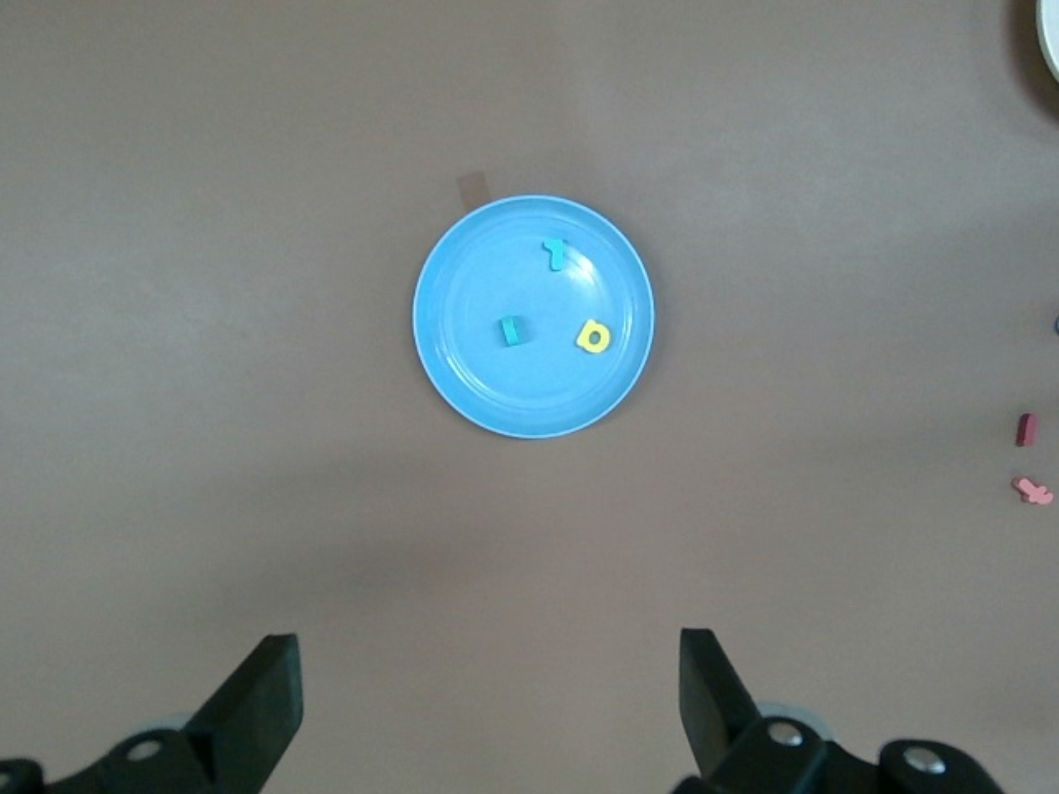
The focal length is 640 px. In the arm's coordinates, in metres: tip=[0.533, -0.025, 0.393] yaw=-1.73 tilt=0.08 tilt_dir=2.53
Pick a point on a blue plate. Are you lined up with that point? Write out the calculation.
Blue plate: at (535, 301)
Spot straight below the gripper: (537, 405)
Error right in the picture ≈ 0.000 m
Error up in the picture ≈ 0.087 m
Picture right, in the arm's axes = (cos(yaw), sin(yaw)) = (cos(-1.73), sin(-1.73)) = (-0.159, -0.987)
Picture up, in the arm's axes = (-sin(yaw), cos(yaw)) = (0.987, -0.159)
Move = error right * picture right + error up * picture up = 0.000 * (-0.159, -0.987) + 0.087 * (0.987, -0.159) = (0.086, -0.014) m
New position = tip + move = (0.533, -0.025) + (0.086, -0.014) = (0.619, -0.039) m
Length of the move = sqrt(0.086^2 + (-0.014)^2) = 0.087 m
Lined up (within 0.02 m)? 0.087 >= 0.02, so no
